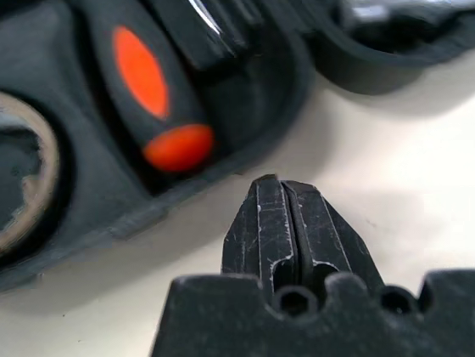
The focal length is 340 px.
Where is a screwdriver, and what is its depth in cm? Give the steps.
Location: (151, 91)
Endpoints: (106, 84), (173, 51)
Size in pixels = sqrt((173 - 106)^2 + (84 - 51)^2) = 75 px
Real size: about 2.5 cm
Distance = focal length * real size / size in pixels = 340 * 2.5 / 75 = 11.3 cm
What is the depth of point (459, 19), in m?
0.115
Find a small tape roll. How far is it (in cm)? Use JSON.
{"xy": [11, 116], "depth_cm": 10.6}
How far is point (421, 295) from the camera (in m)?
0.061
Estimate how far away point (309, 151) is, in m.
0.129
